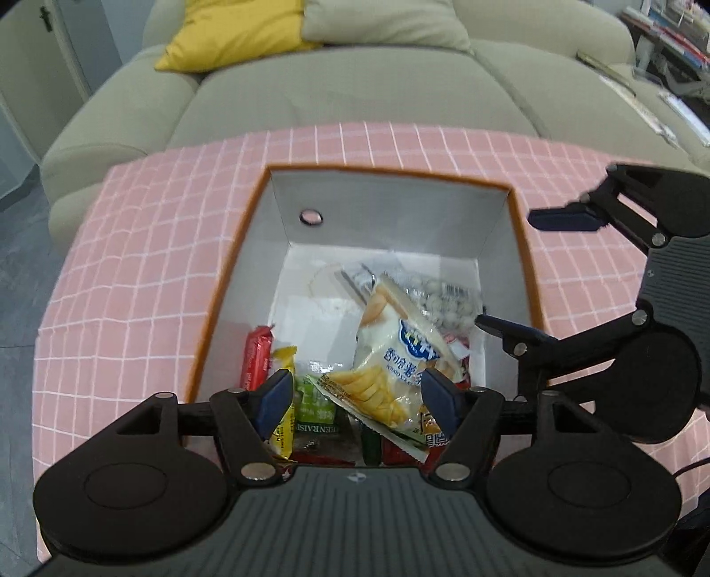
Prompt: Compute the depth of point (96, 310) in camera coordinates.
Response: 309 mm

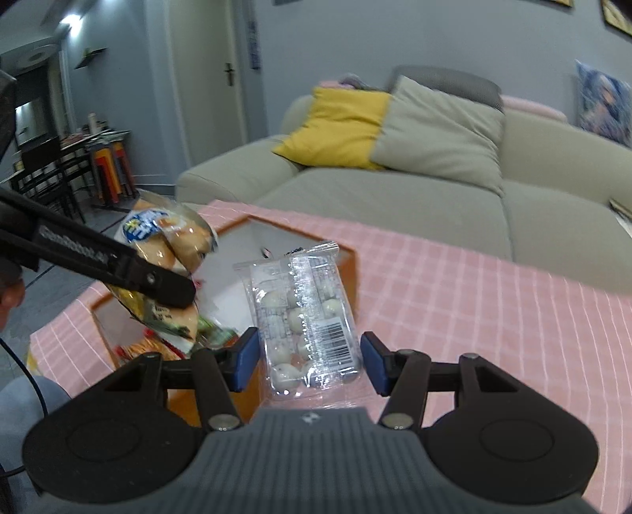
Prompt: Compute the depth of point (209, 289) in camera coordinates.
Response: 456 mm

